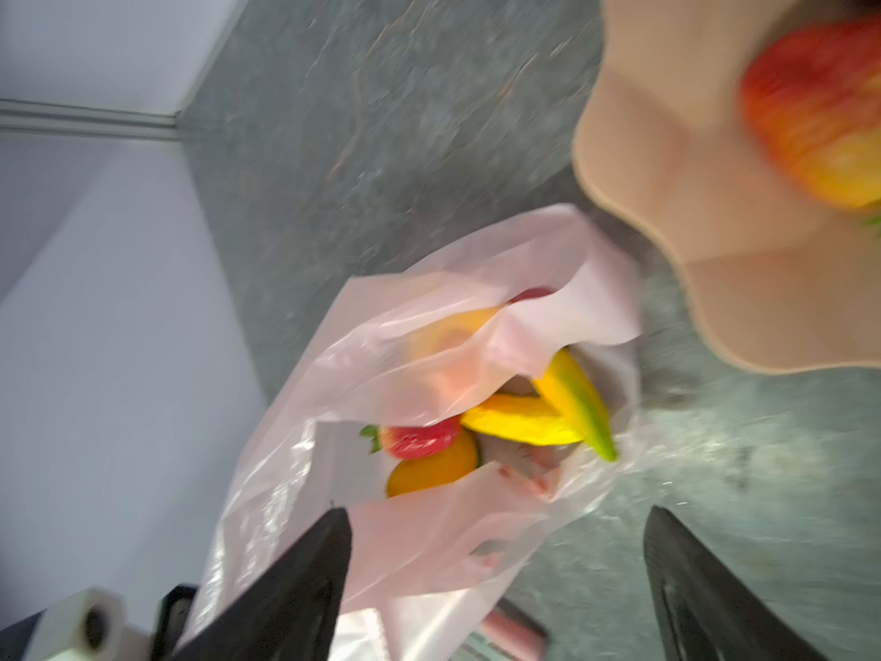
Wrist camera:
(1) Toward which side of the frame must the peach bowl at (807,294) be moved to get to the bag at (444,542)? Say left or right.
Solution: Left.
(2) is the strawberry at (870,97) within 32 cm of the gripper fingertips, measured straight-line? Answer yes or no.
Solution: Yes.
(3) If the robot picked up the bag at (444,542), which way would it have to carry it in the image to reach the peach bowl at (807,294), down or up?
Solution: Up.
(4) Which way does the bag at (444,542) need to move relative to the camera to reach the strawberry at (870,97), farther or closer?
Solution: Closer.
